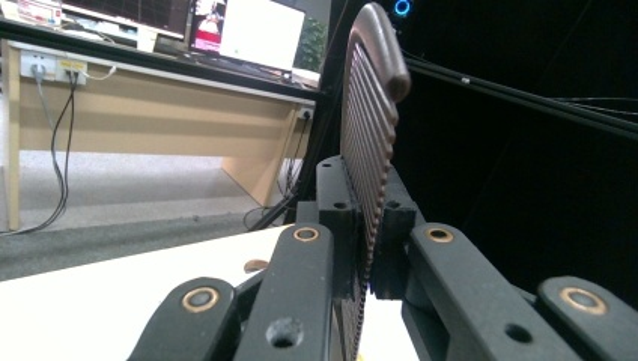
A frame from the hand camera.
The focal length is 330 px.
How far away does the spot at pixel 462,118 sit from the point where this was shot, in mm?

1151

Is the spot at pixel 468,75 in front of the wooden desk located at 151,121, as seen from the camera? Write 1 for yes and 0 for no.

1

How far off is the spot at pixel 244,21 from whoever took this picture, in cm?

176.7

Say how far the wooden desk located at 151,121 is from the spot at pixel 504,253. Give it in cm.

147.1

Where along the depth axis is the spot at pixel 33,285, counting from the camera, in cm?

32.6

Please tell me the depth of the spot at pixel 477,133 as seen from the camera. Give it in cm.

112.3

